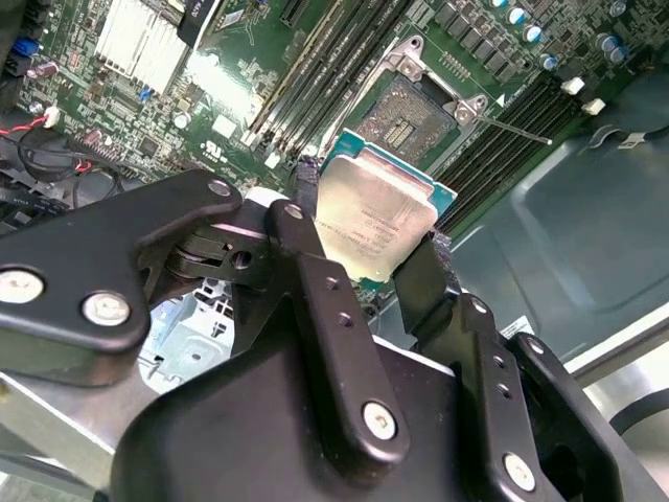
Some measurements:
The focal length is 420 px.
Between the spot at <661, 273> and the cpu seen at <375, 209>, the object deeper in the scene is the spot at <661, 273>.
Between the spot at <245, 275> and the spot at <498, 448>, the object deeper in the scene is the spot at <245, 275>.
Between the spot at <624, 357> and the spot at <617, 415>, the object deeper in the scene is the spot at <617, 415>.
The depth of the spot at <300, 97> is 262 mm.
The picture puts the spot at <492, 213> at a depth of 298 mm.
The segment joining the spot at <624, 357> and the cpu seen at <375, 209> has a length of 128 mm.
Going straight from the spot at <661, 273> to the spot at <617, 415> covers 201 mm.
